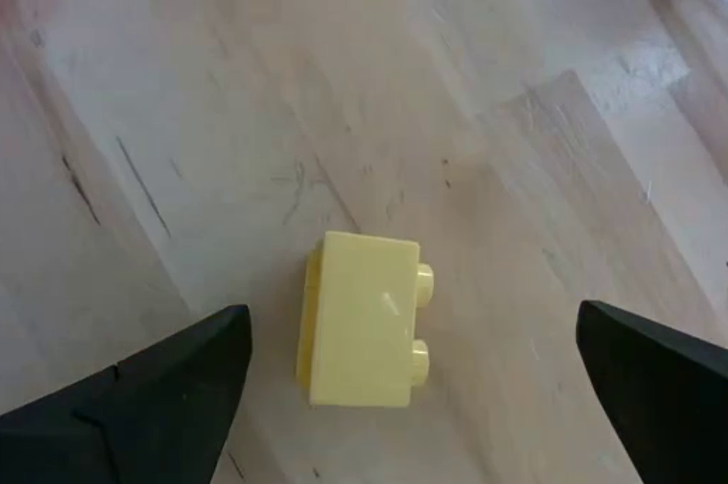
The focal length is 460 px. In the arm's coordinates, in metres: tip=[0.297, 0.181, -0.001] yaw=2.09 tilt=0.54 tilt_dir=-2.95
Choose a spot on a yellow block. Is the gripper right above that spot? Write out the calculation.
Yellow block: pixel (359, 322)
Where the gripper would land: (417, 328)
Offset right in the picture ~ -0.020 m
Offset up in the picture ~ 0.001 m
Picture right, in the arm's axes = (cos(yaw), sin(yaw)) = (cos(2.09), sin(2.09)) = (-0.496, 0.868)
Picture up, in the arm's axes = (-sin(yaw), cos(yaw)) = (-0.868, -0.496)
Move = offset right * picture right + offset up * picture up = -0.020 * (-0.496, 0.868) + 0.001 * (-0.868, -0.496) = (0.009, -0.018) m
Goal = tip + move = (0.297, 0.181) + (0.009, -0.018) = (0.306, 0.163) m
Length of the move = sqrt(0.009**2 + (-0.018)**2) = 0.02012 m
Lined up (within 0.02 m)? 0.02012 >= 0.02, so no
